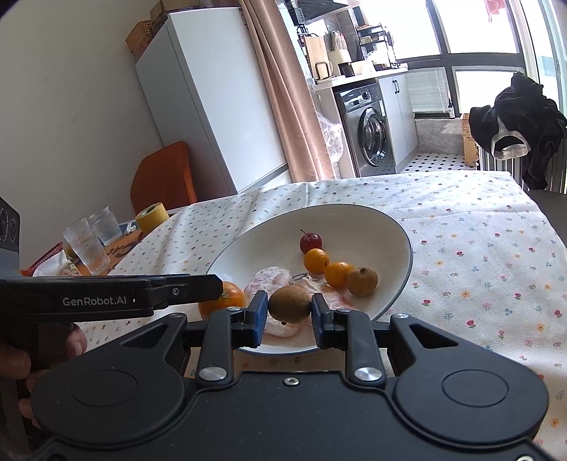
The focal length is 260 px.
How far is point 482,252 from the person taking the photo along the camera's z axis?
0.691 feet

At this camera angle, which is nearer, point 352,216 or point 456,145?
point 352,216

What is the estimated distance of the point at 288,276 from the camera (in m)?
0.260

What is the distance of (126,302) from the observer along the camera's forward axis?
0.114 m

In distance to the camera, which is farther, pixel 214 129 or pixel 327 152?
pixel 327 152

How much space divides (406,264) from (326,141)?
1196 mm

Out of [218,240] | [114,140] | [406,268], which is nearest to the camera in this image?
[406,268]

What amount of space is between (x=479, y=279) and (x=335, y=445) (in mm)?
220

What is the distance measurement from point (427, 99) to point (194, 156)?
229.7 centimetres

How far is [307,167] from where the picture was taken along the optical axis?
124.8 centimetres

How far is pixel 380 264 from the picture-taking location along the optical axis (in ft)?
0.764

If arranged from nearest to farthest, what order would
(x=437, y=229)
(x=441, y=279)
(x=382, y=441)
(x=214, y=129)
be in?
(x=382, y=441), (x=441, y=279), (x=437, y=229), (x=214, y=129)

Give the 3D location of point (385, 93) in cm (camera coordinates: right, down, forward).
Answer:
(74.9, -111.6, 179.3)

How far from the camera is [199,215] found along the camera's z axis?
0.544 metres

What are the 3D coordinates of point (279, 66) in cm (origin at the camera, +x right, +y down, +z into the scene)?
(-5.5, -77.1, 103.7)

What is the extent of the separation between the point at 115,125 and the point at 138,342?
4.727ft

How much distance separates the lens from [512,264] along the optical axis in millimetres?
183

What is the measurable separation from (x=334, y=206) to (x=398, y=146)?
2.055 metres

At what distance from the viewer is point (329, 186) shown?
459 millimetres

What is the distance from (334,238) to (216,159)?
857 millimetres

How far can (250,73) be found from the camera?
3.288ft

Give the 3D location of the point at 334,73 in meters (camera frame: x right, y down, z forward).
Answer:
(0.320, -1.179, 1.666)

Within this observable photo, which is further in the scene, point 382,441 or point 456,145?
point 456,145
